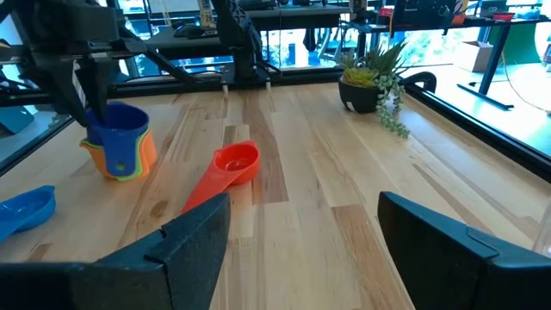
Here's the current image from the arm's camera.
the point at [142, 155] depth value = 37.0 cm.
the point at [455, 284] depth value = 6.6 cm.
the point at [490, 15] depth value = 251.3 cm.
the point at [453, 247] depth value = 6.6 cm.
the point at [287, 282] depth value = 24.1 cm.
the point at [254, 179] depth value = 37.3 cm.
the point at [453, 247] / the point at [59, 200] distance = 42.9 cm.
